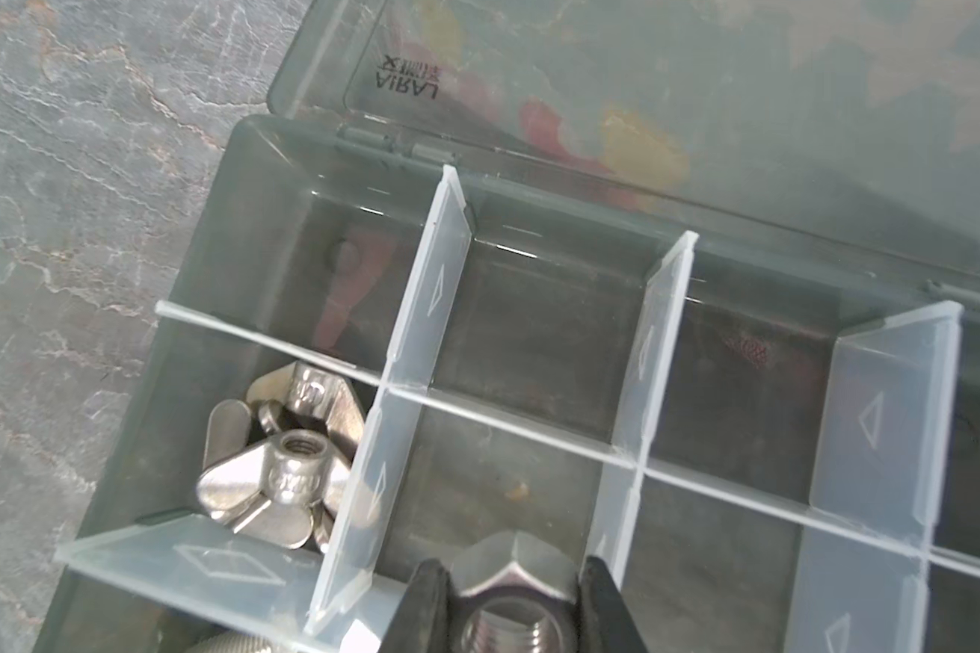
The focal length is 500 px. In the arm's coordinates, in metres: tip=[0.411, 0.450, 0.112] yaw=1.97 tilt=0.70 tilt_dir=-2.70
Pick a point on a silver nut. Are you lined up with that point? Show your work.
Silver nut: pixel (511, 639)
Going straight down, the gripper lands at: (507, 597)
Error right in the picture ~ 0.001 m
Error up in the picture ~ -0.004 m
Picture right, in the arm's axes = (cos(yaw), sin(yaw)) = (cos(1.97), sin(1.97)) = (-0.389, 0.921)
Picture up, in the arm's axes = (-sin(yaw), cos(yaw)) = (-0.921, -0.389)
Move = error right * picture right + error up * picture up = 0.001 * (-0.389, 0.921) + (-0.004) * (-0.921, -0.389) = (0.003, 0.002) m
Goal = tip + move = (0.411, 0.450) + (0.003, 0.002) = (0.414, 0.452) m
Length of the move = sqrt(0.003**2 + 0.002**2) = 0.004 m
Lined up (within 0.02 m)? 0.004 < 0.02, so yes
